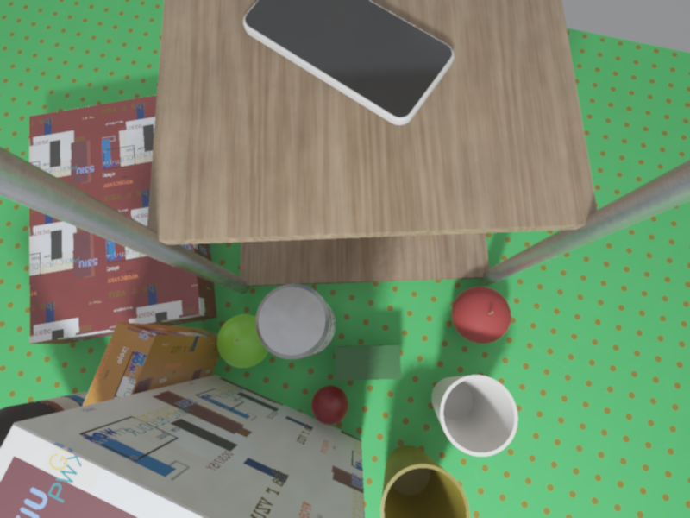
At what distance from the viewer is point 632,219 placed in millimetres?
231

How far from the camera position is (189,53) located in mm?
304

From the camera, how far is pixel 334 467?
330 millimetres

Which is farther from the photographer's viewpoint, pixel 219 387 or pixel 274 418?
pixel 219 387

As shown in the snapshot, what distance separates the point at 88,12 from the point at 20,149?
0.235 metres

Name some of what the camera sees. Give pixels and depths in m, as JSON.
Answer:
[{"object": "can", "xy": [294, 322], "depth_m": 0.387}, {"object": "phone", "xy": [355, 50], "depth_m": 0.291}, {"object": "cup", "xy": [475, 413], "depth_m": 0.448}]

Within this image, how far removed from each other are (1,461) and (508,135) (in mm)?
354

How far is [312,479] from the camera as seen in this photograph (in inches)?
11.24

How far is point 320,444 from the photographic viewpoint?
1.242 ft

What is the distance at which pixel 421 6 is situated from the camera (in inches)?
12.08

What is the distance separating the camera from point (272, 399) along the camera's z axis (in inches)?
18.81

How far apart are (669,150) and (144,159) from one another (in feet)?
2.238

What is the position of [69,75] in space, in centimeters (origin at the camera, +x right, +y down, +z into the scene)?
(-40.3, -26.8, 57.8)

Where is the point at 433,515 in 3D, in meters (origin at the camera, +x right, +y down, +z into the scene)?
(0.089, 0.257, 0.396)

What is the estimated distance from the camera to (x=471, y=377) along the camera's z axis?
0.378 metres

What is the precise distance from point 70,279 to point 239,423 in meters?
0.283

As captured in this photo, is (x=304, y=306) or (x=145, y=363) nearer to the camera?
(x=145, y=363)

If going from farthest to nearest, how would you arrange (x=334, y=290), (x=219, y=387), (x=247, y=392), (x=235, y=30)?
(x=334, y=290) → (x=247, y=392) → (x=219, y=387) → (x=235, y=30)
